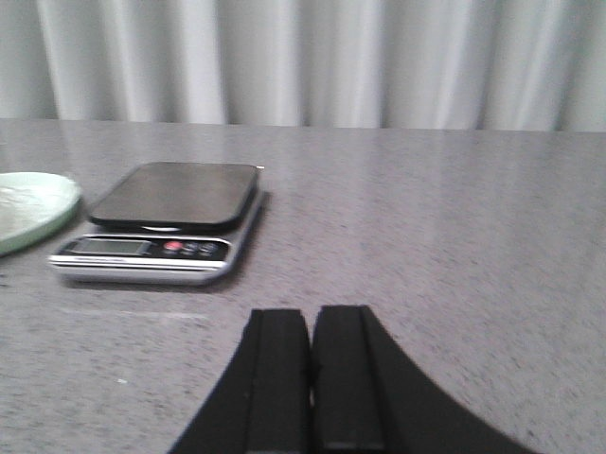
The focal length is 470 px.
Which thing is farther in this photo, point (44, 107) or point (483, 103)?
point (44, 107)

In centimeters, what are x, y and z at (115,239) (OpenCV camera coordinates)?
(-15.6, 2.0, 39.8)

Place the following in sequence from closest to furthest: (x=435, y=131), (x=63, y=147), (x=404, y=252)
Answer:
1. (x=404, y=252)
2. (x=63, y=147)
3. (x=435, y=131)

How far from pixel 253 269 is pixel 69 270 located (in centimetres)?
14.1

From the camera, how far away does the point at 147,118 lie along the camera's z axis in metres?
0.827

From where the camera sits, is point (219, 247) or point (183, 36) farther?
point (183, 36)

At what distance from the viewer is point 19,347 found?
1.023 ft

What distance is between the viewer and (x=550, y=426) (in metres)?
0.254

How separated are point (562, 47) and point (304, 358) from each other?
0.777 m

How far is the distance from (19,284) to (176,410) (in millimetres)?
200

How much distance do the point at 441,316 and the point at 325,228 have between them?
6.17 inches

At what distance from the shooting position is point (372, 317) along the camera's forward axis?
4.21 inches

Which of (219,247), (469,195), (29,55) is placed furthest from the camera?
(29,55)

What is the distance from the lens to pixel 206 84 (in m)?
0.785

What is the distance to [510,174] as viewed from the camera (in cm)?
58.9

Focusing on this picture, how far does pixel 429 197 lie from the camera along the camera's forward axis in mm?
527

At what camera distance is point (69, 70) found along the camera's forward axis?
0.807 m

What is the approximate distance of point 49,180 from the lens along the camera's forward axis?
1.746 ft

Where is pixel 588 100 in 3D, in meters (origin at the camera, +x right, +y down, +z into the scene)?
(0.457, -0.183, 0.745)

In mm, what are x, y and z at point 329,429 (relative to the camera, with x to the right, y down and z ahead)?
(5, 35, 76)

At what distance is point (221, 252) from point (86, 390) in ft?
0.455

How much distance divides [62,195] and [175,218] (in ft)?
0.597

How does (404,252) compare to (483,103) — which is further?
(483,103)
